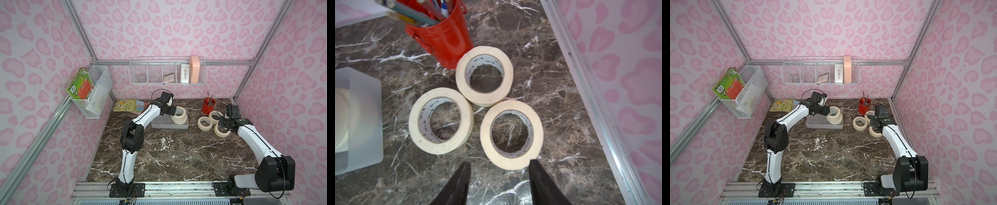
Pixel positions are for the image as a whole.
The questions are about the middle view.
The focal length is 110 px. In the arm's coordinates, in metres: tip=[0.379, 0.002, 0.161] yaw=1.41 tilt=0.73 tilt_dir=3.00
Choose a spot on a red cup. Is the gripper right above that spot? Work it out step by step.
Red cup: at (444, 41)
Where the gripper would land: (498, 151)
Error right in the picture ~ -0.090 m
Error up in the picture ~ 0.165 m
Picture right, in the arm's axes = (cos(yaw), sin(yaw)) = (cos(1.41), sin(1.41)) = (0.160, 0.987)
Picture up, in the arm's axes = (-sin(yaw), cos(yaw)) = (-0.987, 0.160)
Move = error right * picture right + error up * picture up = -0.090 * (0.160, 0.987) + 0.165 * (-0.987, 0.160) = (-0.177, -0.062) m
Goal = tip + move = (0.379, 0.002) + (-0.177, -0.062) = (0.202, -0.060) m
Length of the move = sqrt((-0.177)**2 + (-0.062)**2) = 0.188 m
Lined up (within 0.02 m)? 0.188 >= 0.02, so no
